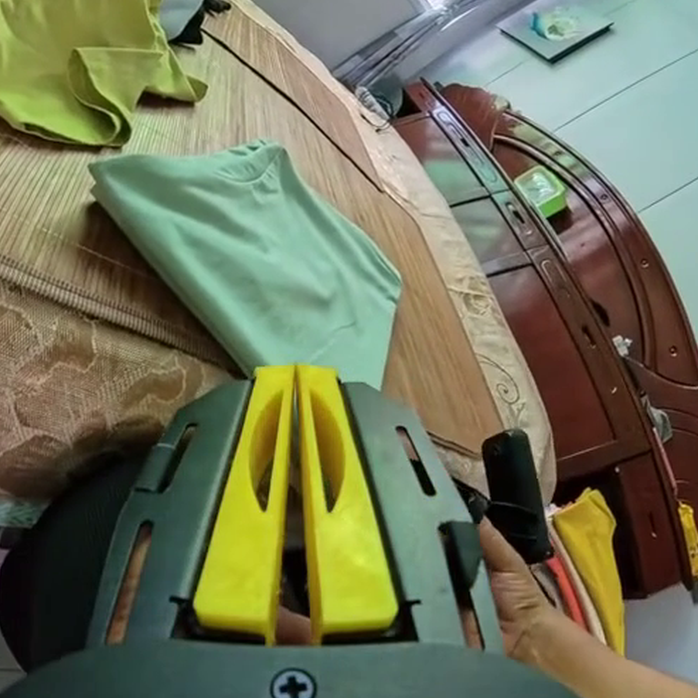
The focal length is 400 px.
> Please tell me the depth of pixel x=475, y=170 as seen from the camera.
About 2711 mm from the camera.
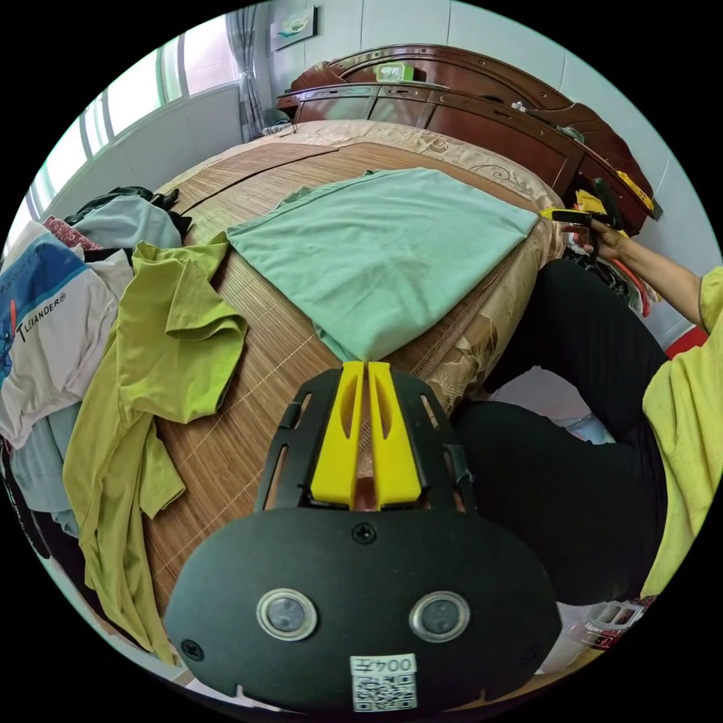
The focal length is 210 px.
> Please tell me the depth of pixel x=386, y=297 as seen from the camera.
About 412 mm from the camera.
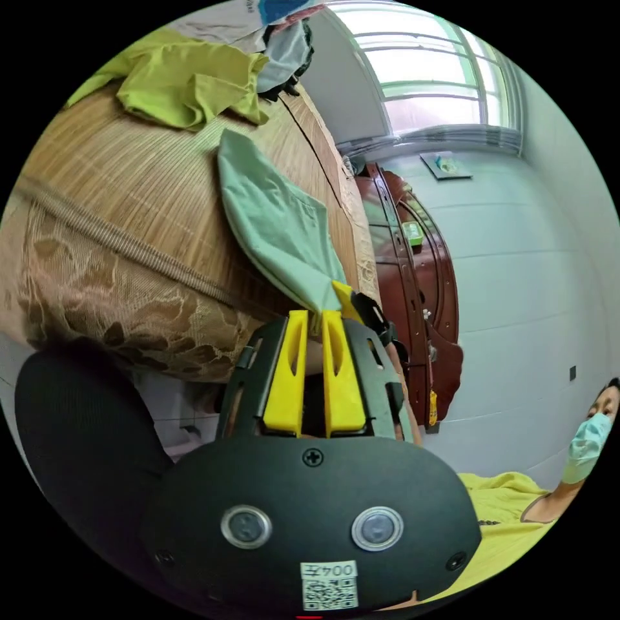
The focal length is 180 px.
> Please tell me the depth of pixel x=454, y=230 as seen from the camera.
About 2159 mm from the camera.
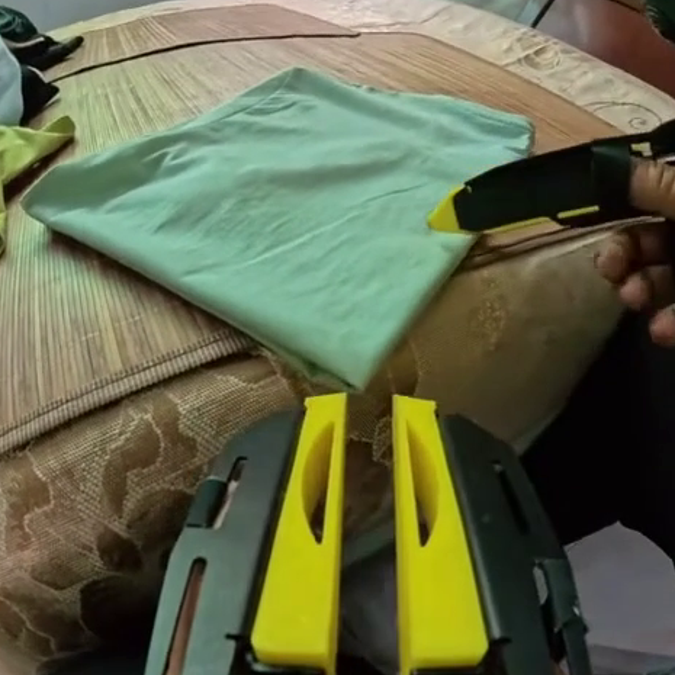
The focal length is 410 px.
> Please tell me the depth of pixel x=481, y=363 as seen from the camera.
About 464 mm from the camera.
